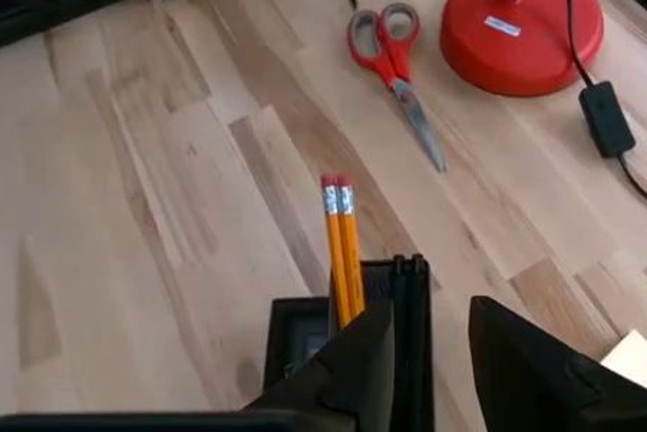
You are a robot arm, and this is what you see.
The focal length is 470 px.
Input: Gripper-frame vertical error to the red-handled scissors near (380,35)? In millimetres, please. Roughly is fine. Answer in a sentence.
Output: It's 80mm up.
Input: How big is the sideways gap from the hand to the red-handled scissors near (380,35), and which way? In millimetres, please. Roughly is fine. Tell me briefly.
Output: Something like 23mm to the left.
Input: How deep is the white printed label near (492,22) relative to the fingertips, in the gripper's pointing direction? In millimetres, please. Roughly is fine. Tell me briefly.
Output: Around 369mm forward.
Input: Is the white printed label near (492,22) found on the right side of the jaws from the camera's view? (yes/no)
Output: Yes
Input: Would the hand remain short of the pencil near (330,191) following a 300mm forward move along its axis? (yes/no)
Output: No
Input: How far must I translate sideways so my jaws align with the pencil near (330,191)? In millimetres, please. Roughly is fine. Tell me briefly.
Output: 42mm to the left, more or less.
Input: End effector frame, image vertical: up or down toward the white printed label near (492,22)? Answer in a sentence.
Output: I'd say up.
